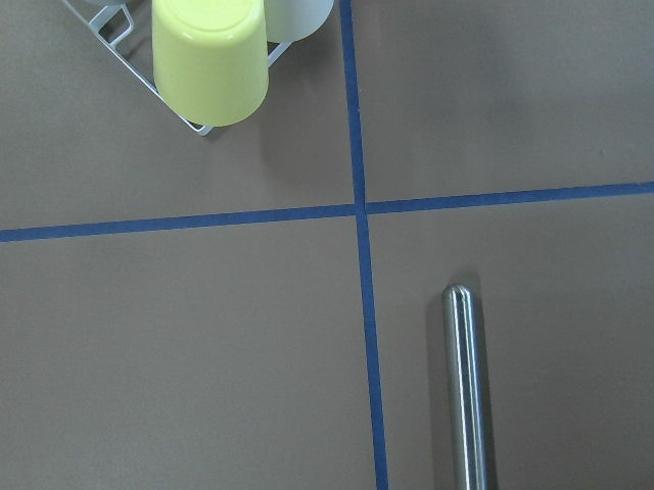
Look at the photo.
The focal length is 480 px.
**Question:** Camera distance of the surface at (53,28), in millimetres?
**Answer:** The camera is 405 mm from the surface at (53,28).

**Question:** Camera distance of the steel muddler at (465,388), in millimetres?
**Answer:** The camera is 378 mm from the steel muddler at (465,388).

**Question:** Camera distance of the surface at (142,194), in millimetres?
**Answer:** The camera is 401 mm from the surface at (142,194).

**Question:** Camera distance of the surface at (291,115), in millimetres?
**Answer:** The camera is 401 mm from the surface at (291,115).

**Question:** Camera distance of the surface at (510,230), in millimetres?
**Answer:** The camera is 397 mm from the surface at (510,230).

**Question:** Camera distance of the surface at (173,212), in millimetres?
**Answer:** The camera is 400 mm from the surface at (173,212).

